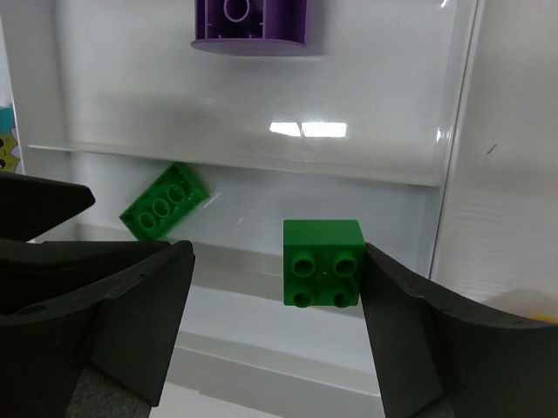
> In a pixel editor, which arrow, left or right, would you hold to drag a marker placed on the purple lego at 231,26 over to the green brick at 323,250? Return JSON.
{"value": "right"}
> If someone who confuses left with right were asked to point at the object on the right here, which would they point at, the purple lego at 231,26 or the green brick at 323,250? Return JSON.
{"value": "the purple lego"}
